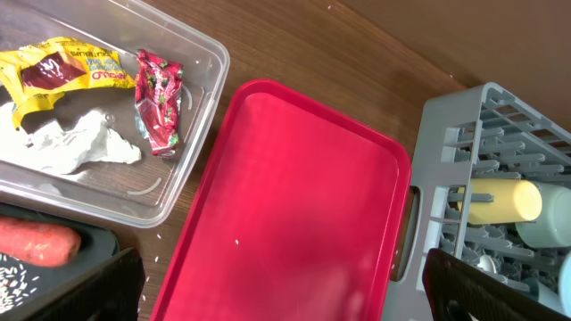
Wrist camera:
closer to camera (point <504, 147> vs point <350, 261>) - Point <350, 261>.
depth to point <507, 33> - 423 millimeters.
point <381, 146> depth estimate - 458 millimeters.
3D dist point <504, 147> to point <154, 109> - 543 millimeters.
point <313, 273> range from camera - 392 millimeters.
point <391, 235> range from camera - 437 millimeters.
